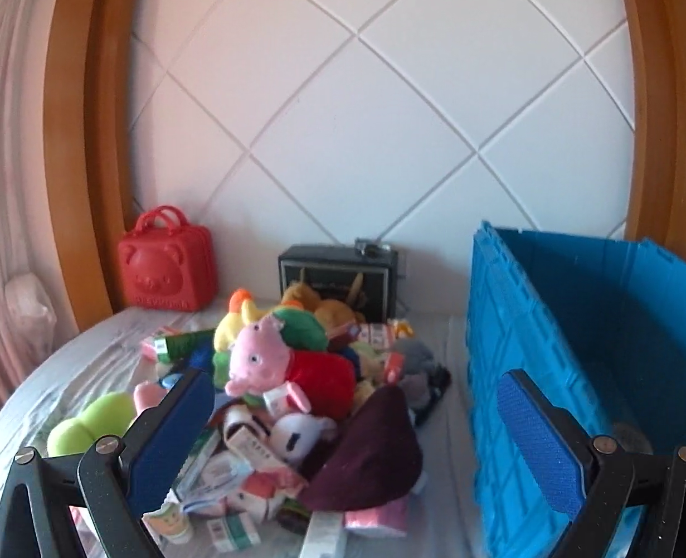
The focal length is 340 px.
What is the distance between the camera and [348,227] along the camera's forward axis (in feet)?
2.901

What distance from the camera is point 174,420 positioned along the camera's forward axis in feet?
0.272

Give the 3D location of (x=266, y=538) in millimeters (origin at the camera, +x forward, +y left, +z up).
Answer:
(342, 102, -333)

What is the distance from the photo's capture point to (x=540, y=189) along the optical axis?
742mm

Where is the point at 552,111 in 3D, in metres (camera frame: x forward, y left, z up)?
(0.661, -0.516, 0.414)

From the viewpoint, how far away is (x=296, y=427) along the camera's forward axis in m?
0.380

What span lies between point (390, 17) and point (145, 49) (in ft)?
2.540

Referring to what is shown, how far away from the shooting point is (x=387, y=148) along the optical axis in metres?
0.792

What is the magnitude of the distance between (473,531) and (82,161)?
129.5cm

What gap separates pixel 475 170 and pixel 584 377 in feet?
2.270

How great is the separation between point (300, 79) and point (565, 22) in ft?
2.380

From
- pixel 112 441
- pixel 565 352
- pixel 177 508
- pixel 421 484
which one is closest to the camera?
pixel 112 441

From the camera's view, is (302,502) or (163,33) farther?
(163,33)

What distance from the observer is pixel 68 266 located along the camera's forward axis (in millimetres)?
977

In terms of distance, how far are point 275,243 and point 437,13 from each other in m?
0.754

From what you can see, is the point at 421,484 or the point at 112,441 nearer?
the point at 112,441

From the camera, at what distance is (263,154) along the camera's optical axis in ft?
2.812

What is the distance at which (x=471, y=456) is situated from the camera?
45.2 cm

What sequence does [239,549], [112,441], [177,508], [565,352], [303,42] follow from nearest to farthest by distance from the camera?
[112,441], [565,352], [177,508], [239,549], [303,42]

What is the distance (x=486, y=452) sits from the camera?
0.311 metres

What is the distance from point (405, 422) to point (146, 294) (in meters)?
0.821

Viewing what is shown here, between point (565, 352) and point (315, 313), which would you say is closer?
point (565, 352)

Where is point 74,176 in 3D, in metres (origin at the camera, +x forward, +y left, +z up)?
(0.830, 0.881, 0.322)
